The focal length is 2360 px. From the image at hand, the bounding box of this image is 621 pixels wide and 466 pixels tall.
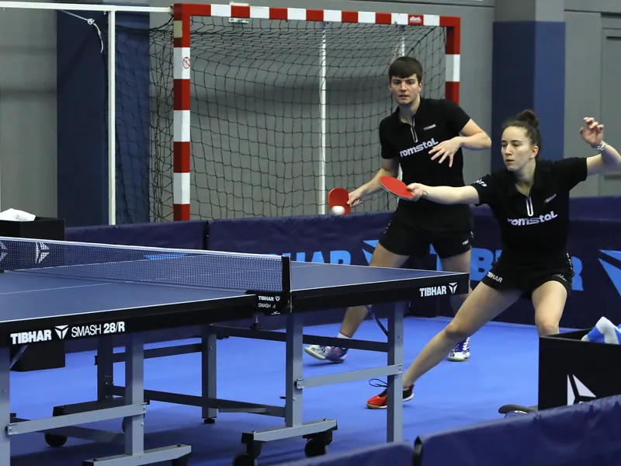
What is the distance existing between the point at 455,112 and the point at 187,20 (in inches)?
118

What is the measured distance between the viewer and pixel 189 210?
51.8ft

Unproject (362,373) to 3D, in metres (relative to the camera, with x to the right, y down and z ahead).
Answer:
(0.21, 0.58, 9.66)

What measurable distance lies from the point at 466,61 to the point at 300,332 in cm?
1307

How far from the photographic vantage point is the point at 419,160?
43.1ft

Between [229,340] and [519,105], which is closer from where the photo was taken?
[229,340]

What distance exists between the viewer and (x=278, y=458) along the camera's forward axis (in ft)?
32.5

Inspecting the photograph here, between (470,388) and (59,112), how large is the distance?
17.5ft

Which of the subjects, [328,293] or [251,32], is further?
[251,32]

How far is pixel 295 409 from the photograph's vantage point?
9375 millimetres

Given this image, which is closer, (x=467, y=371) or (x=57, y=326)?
(x=57, y=326)

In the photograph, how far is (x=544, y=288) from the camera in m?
10.3

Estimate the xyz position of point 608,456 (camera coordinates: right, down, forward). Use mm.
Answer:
(783, 587, 6199)

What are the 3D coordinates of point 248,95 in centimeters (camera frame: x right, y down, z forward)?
(-50, -110, 1881)

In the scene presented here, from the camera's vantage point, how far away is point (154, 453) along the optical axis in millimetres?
8602

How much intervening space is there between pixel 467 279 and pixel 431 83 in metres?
11.3

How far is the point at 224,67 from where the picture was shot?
1853cm

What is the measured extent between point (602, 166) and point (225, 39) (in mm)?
8312

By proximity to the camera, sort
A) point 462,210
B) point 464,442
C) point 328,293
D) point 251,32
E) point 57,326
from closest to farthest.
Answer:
point 464,442, point 57,326, point 328,293, point 462,210, point 251,32

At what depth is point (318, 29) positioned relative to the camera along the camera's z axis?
63.4 feet

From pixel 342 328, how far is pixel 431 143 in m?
1.18

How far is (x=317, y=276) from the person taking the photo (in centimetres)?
979

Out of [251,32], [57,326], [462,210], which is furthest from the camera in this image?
[251,32]
